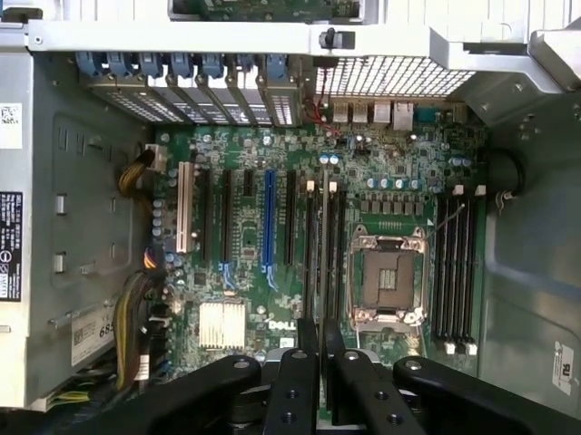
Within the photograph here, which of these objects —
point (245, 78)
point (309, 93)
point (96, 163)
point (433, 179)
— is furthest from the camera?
point (433, 179)

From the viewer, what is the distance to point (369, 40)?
0.191 metres

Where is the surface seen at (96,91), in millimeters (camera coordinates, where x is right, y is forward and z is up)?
(-138, 252, 93)

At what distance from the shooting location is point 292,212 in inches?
13.38

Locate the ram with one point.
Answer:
(323,253)

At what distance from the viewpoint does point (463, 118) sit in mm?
315

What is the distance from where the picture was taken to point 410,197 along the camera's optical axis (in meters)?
0.340

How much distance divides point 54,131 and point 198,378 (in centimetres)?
20.2

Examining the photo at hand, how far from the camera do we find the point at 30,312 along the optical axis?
0.209 m

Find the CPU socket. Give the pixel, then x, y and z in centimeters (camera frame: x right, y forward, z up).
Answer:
(389, 277), at (9.6, 34.2, -5.4)

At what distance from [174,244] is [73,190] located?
0.118 metres

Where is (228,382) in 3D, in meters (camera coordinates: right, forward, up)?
(-0.016, 0.092, -0.042)

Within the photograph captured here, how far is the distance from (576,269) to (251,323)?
10.34 inches

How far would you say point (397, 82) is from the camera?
0.883 ft

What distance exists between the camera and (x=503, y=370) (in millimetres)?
301

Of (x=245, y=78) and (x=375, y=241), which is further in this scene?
(x=375, y=241)

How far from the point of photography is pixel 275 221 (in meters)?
0.347

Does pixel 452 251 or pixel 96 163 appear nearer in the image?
pixel 96 163

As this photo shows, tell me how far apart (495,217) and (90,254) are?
0.348m
